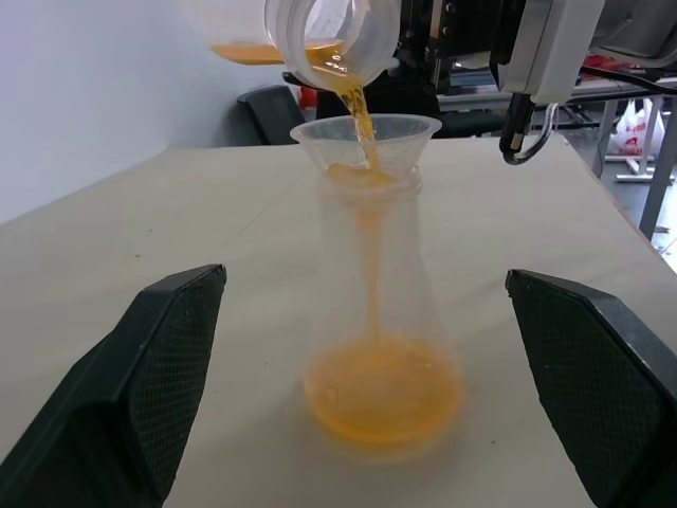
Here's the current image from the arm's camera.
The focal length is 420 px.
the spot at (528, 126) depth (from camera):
8.2 inches
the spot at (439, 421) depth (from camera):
8.6 inches
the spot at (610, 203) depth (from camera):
17.9 inches
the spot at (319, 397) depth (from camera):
9.5 inches
